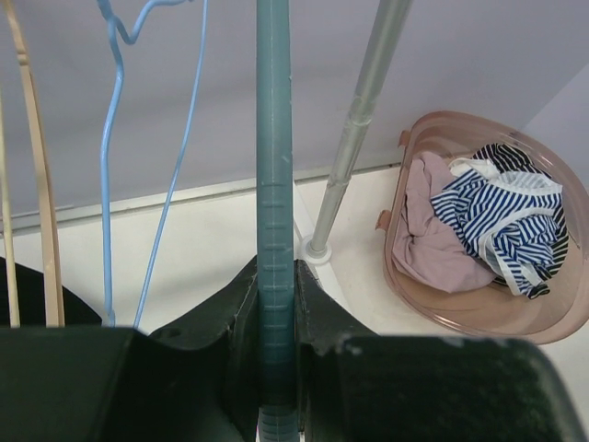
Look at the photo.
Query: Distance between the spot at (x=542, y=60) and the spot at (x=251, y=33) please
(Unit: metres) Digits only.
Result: 0.543
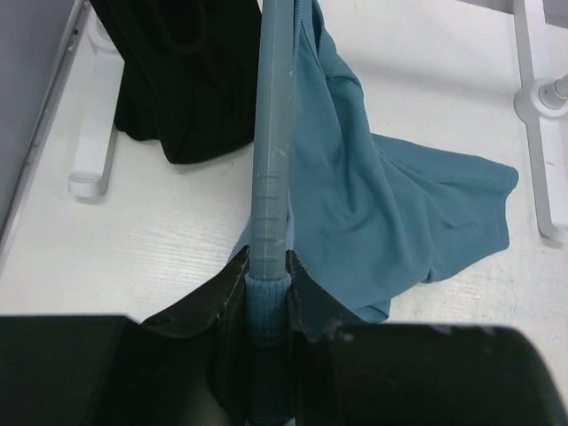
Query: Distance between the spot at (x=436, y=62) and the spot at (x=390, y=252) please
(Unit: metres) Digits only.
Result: 0.280
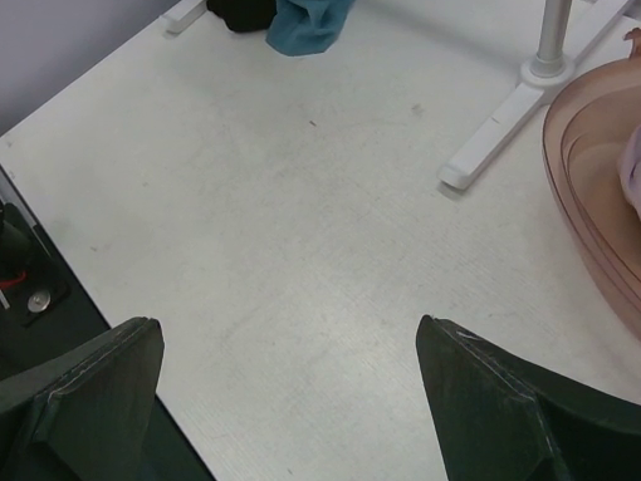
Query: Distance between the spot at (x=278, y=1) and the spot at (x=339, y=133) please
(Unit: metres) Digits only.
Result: 0.241
